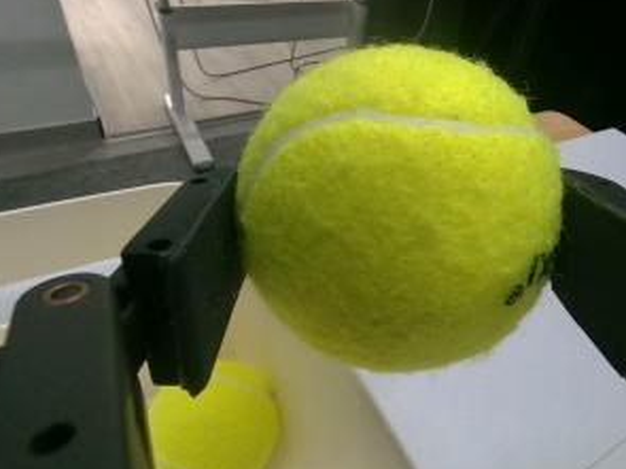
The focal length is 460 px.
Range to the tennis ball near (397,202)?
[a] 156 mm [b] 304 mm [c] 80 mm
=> c
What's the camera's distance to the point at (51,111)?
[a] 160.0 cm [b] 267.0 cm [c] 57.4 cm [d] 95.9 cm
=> a
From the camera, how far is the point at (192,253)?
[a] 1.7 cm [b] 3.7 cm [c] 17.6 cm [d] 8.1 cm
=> d
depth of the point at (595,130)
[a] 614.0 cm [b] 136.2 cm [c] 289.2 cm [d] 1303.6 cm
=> b
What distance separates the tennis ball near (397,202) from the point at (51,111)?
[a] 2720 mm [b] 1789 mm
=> b
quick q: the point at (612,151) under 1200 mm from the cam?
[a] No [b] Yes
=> b
